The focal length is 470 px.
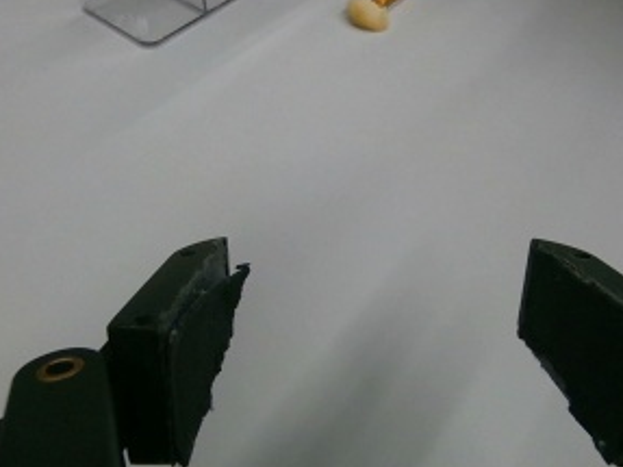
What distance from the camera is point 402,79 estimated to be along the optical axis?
261 mm

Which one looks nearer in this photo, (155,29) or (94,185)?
(94,185)

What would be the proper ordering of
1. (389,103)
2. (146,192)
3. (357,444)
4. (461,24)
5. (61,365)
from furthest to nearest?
(461,24), (389,103), (146,192), (357,444), (61,365)

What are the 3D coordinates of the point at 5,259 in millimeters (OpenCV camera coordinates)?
(-120, 10, 190)

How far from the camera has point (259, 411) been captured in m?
0.16

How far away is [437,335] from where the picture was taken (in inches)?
7.11

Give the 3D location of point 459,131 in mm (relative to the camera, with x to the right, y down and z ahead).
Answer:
(77, -53, 241)

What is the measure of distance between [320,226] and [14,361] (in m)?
0.12

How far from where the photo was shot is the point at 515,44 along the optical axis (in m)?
0.28

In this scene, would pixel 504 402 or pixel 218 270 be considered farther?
pixel 504 402

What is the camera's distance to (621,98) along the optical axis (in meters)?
0.26

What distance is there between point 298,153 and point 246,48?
82 millimetres

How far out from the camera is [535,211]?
21.6cm

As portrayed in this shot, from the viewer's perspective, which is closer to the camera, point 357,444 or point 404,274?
point 357,444

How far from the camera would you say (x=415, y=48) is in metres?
0.28

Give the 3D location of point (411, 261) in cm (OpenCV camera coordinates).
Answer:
(4.2, 1.2, 19.8)

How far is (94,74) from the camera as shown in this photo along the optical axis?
9.84 inches

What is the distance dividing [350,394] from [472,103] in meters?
0.17

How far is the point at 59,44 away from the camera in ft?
0.86

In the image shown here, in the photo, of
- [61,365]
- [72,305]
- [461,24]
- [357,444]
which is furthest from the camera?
[461,24]

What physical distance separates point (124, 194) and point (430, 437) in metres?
0.16

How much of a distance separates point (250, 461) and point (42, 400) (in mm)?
107

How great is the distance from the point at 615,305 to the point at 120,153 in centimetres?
20.8
